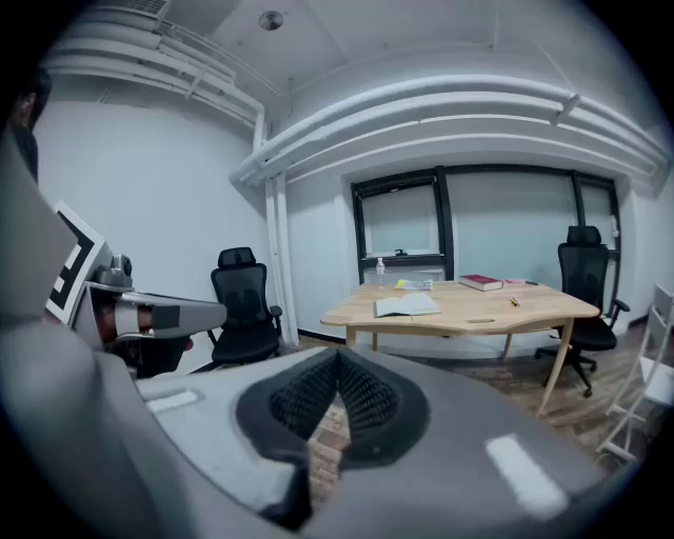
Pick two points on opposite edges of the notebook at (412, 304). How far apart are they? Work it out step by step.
Actual size ≈ 29.5 cm
Edge pixels: (374, 308), (434, 302)
Apparent size = √((434 − 374)² + (308 − 302)²) = 60 px
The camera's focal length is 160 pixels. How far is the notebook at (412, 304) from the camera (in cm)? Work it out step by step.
Depth = focal length × actual size ÷ apparent size = 160 × 29.5 ÷ 60 = 78.7 cm
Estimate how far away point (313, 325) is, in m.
1.907
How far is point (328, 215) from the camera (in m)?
1.579
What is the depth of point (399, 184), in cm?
146.9
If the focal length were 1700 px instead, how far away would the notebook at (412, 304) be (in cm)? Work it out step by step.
Depth = focal length × actual size ÷ apparent size = 1700 × 29.5 ÷ 60 = 835.8 cm
